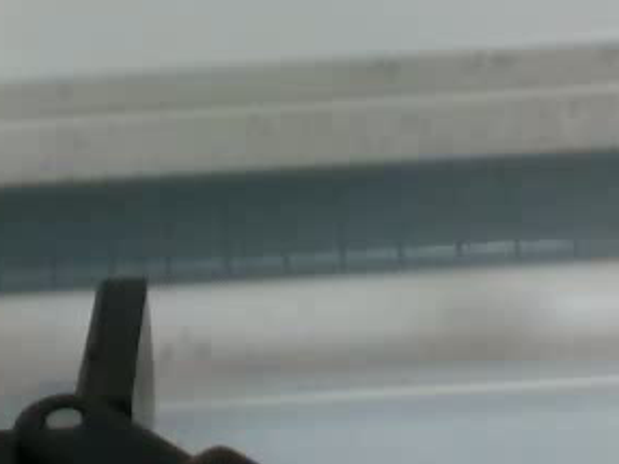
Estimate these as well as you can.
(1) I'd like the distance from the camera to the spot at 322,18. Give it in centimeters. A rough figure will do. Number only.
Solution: 26
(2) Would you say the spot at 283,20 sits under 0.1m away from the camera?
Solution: No.
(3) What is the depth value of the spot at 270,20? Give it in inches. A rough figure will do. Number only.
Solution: 10
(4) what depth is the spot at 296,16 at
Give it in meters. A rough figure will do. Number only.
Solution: 0.26
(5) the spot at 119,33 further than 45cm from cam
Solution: No.
